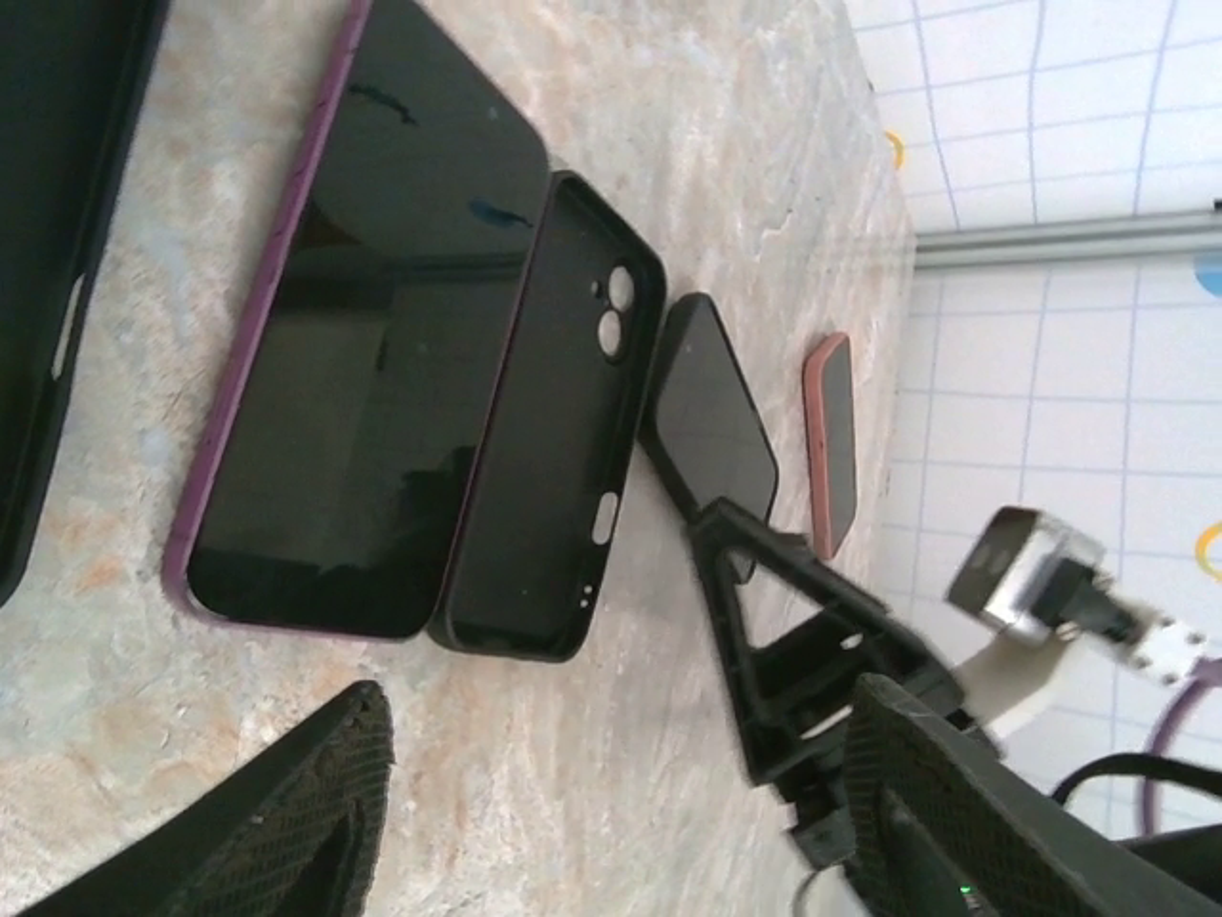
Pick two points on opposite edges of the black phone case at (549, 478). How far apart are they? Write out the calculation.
Real size ~ 15.1 cm
Opposite edges: (501, 654), (622, 218)
Apparent size = sqrt((622 - 501)**2 + (654 - 218)**2) = 452 px
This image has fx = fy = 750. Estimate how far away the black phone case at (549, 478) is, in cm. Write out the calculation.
Depth = focal length * real size / apparent size = 750 * 15.1 / 452 = 25.1 cm
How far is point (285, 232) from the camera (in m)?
0.152
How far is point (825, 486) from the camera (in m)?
0.494
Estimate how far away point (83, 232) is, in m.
0.125
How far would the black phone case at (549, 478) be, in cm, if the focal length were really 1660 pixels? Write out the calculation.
Depth = focal length * real size / apparent size = 1660 * 15.1 / 452 = 55.5 cm
